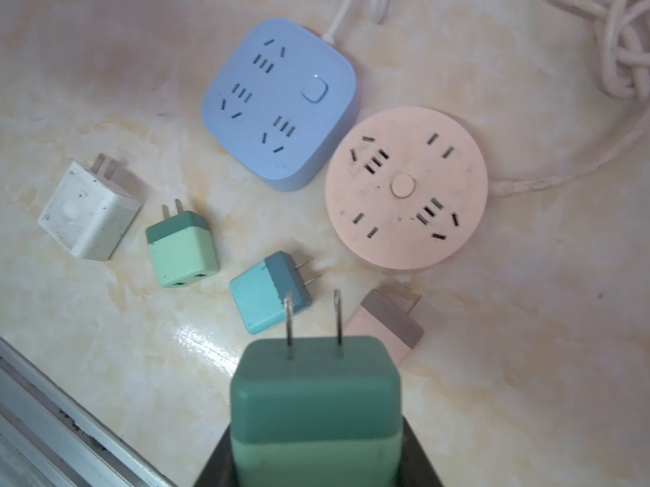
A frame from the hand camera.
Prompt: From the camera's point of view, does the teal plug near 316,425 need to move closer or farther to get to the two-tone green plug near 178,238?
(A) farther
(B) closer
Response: A

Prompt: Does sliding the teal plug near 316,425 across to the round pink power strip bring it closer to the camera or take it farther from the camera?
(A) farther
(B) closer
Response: A

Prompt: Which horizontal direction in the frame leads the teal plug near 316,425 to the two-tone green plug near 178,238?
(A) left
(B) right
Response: A

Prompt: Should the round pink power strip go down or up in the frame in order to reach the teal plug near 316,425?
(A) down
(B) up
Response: A

